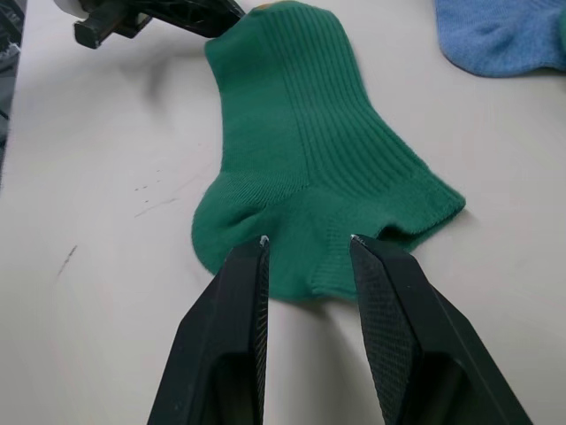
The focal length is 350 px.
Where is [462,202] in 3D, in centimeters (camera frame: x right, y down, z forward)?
(6.5, -0.3, 12.4)

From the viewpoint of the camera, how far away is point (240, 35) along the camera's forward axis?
205mm

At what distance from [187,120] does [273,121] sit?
5.5 cm

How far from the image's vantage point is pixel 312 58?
19.3 cm

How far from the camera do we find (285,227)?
141mm

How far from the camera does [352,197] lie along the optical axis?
141 millimetres

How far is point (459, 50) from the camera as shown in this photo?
16.6cm

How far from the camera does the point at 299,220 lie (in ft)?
0.46

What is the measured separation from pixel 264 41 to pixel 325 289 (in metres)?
0.15

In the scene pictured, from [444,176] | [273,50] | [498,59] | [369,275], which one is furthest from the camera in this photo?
[273,50]

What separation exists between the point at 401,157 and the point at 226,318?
10.8 centimetres

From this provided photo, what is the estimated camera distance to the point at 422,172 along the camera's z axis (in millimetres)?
136

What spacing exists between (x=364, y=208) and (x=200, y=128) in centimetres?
10.5

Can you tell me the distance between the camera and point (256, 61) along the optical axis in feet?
0.66

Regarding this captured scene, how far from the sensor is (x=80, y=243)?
16.2 cm

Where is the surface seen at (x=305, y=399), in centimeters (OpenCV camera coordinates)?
(0.7, 5.6, 10.2)

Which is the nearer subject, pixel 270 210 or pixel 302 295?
pixel 302 295

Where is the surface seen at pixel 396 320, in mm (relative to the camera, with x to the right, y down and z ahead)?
(22, 20, 65)

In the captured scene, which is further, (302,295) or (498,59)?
(498,59)

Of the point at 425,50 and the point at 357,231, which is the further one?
the point at 425,50

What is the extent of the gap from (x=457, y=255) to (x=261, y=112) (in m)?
0.12

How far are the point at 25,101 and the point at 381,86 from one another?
266 millimetres

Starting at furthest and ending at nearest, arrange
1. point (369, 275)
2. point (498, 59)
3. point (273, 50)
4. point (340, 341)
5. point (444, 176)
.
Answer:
point (273, 50) → point (498, 59) → point (444, 176) → point (340, 341) → point (369, 275)
